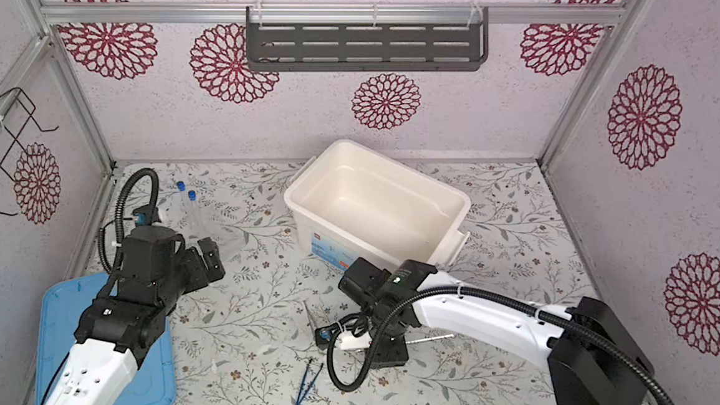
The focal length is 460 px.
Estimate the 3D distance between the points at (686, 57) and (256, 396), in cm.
98.7
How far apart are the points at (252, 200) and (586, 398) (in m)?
0.84
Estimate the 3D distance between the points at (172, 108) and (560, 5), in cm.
89.4
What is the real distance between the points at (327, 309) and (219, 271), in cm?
32.5
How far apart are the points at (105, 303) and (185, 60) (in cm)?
66.6
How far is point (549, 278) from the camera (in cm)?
102.1
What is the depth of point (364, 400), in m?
0.85
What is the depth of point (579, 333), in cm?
50.6
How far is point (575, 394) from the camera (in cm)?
45.9
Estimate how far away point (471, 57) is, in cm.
95.5
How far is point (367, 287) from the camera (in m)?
0.69
